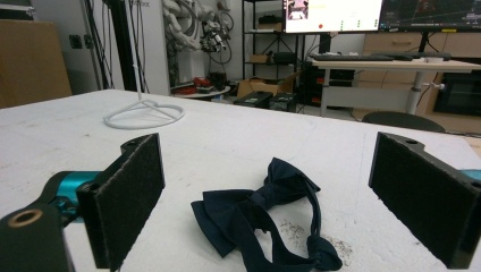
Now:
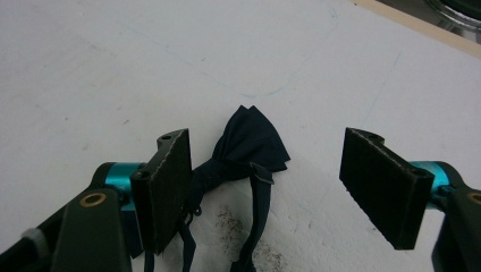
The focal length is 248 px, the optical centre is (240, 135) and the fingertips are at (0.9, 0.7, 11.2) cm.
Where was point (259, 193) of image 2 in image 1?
[311, 192]
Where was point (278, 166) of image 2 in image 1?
[314, 188]
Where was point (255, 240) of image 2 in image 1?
[319, 220]
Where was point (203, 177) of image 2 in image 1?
[264, 192]
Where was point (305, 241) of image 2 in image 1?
[357, 231]
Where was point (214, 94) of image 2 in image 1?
[248, 165]
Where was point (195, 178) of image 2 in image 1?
[258, 194]
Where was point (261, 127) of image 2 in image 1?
[291, 168]
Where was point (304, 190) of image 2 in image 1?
[340, 203]
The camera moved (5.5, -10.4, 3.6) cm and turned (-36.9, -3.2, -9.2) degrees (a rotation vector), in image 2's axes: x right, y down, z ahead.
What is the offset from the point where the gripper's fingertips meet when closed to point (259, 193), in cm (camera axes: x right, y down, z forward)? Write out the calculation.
Match in image 1: (311, 192)
Lens distortion: small
Corrected for the turn = (311, 192) rotated by (36.9, 3.2, 9.2) degrees = (334, 38)
Parallax in y = 38 - 193 = -155 px
Pixels from centre = 38 - 135 = -97 px
Depth = (focal length · move down - pixels from centre · move ahead) / parallax = (248 · (-10.4) - (-97) · 3.6) / (-155) = (-2579.2 - (-349.2)) / (-155) = -2230 / (-155) = 14.4 cm
Right of the camera = (x - centre x) · depth / focal length = (259 - 240) · 14.4 / 248 = 1.1 cm
Down from the camera = (y - centre y) · depth / focal length = (193 - 135) · 14.4 / 248 = 3.4 cm
Offset = (right, down, depth) - fingertips = (1.1, 3.4, 14.4) - (0.9, 0.7, 11.2) = (0.2, 2.7, 3.2) cm
Would the fingertips close on that exact spot? no
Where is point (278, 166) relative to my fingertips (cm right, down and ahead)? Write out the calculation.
Match in image 1: (314, 188)
Lens distortion: small
Corrected for the turn = (314, 188) rotated by (36.9, 3.2, 9.2) degrees = (338, 35)
Parallax in y = 35 - 166 = -131 px
Pixels from centre = 35 - 135 = -100 px
Depth = (focal length · move down - pixels from centre · move ahead) / parallax = (248 · (-10.4) - (-100) · 3.6) / (-131) = (-2579.2 - (-360)) / (-131) = -2219.2 / (-131) = 16.9 cm
Right of the camera = (x - centre x) · depth / focal length = (278 - 240) · 16.9 / 248 = 2.6 cm
Down from the camera = (y - centre y) · depth / focal length = (166 - 135) · 16.9 / 248 = 2.1 cm
Offset = (right, down, depth) - fingertips = (2.6, 2.1, 16.9) - (0.9, 0.7, 11.2) = (1.7, 1.4, 5.7) cm
Would the fingertips close on that exact spot? no
